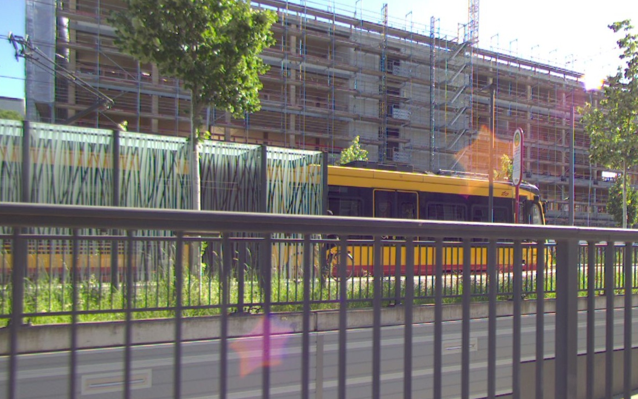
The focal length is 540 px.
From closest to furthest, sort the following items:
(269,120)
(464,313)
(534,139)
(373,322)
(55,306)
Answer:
1. (55,306)
2. (373,322)
3. (464,313)
4. (269,120)
5. (534,139)

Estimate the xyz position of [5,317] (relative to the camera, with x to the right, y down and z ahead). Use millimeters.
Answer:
(-3787, 1410, 7186)

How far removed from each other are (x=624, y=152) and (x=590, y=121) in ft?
3.60

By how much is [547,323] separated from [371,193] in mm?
6989

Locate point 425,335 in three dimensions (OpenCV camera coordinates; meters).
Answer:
(1.66, 2.03, 8.15)

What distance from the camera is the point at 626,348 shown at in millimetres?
10096

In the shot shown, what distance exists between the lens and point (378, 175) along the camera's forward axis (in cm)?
1546

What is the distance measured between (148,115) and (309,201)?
35.6 m

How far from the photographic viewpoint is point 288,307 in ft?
25.2

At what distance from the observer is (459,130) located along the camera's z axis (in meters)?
50.7

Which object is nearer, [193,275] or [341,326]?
[341,326]

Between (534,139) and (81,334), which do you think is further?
(534,139)

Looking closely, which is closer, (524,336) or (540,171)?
(524,336)

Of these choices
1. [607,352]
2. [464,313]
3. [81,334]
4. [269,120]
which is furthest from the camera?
[269,120]

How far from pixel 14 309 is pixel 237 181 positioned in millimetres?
4283

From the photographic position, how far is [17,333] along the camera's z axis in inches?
252

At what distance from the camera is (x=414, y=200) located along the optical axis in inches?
623

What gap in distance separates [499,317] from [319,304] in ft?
10.2

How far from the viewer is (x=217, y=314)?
7.18 m

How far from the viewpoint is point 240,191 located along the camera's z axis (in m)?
10.1

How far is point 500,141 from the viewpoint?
58.0 meters

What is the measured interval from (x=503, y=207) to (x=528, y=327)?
8.54m

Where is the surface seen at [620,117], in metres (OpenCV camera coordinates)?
(7.37, -1.97, 12.45)
